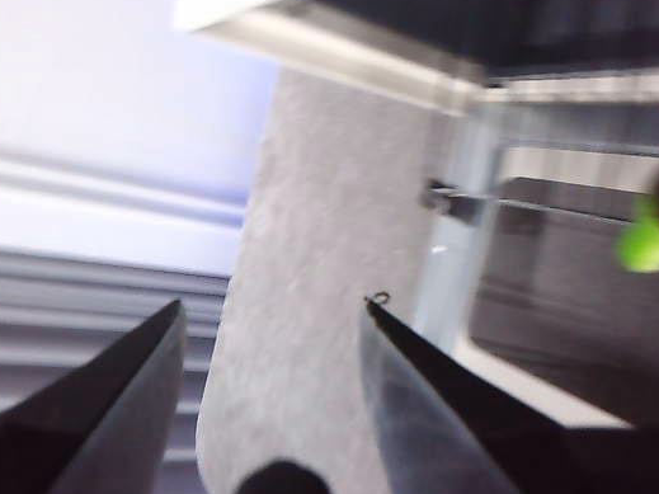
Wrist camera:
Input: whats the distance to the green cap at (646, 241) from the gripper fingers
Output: Estimated at 4.3 inches.
